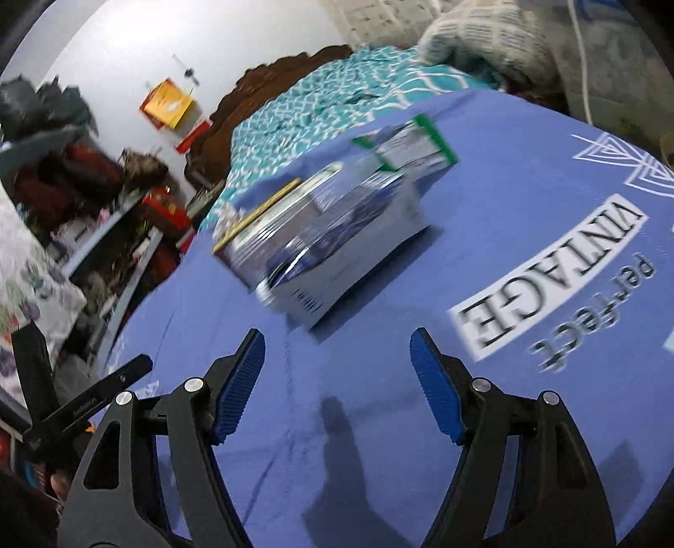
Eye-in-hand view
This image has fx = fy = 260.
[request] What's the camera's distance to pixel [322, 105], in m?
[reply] 1.13 m from the camera.
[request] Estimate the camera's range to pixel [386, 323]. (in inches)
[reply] Its depth is about 6 in.
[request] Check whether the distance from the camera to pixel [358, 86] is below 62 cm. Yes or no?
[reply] No
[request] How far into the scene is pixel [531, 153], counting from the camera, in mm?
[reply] 173 mm, roughly.
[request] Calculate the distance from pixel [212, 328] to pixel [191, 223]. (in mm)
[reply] My estimate is 1820 mm.
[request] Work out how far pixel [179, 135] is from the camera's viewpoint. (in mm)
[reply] Approximately 1685 mm.
